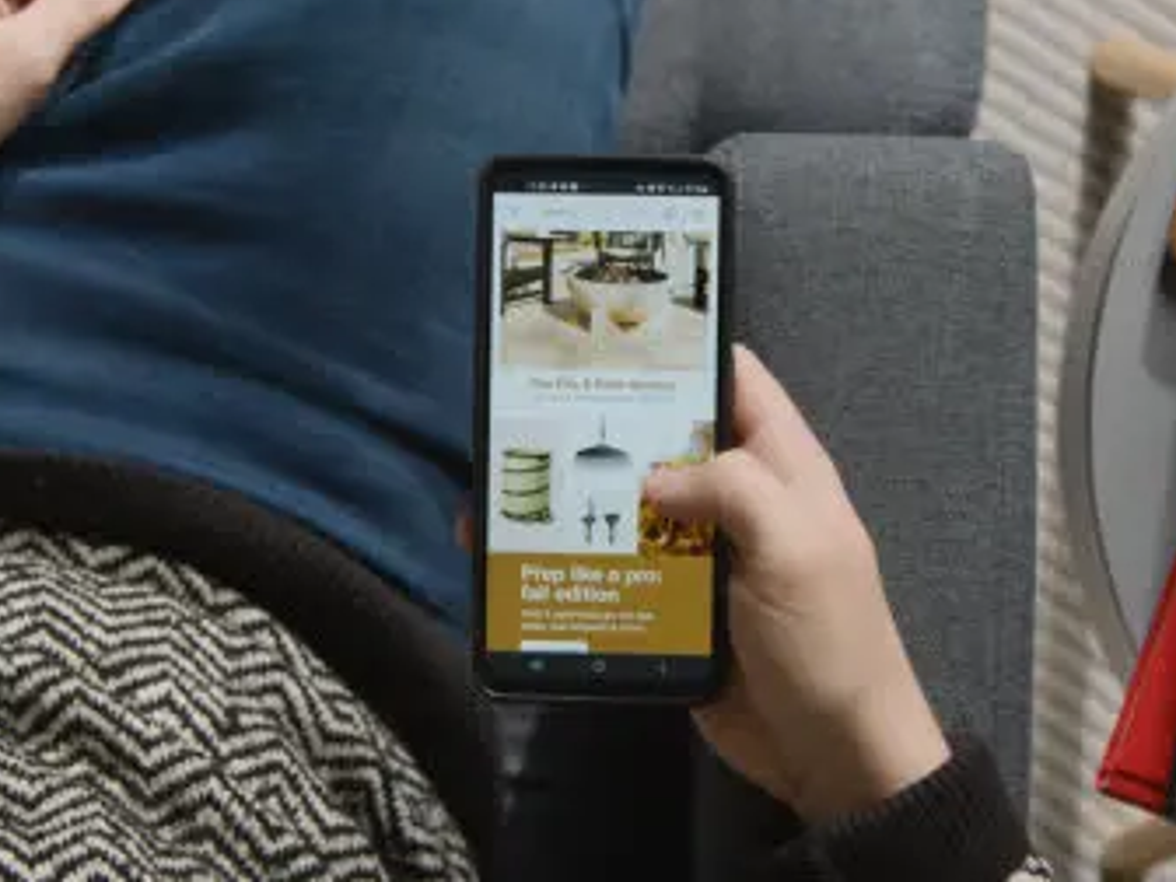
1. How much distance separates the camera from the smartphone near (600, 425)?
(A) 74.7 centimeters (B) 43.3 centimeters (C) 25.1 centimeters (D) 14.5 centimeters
(A)
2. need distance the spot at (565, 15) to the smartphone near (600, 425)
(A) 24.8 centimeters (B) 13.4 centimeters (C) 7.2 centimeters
(B)
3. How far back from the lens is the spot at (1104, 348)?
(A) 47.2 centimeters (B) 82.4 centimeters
(B)
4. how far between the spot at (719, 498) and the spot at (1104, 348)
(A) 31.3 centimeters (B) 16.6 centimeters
(B)
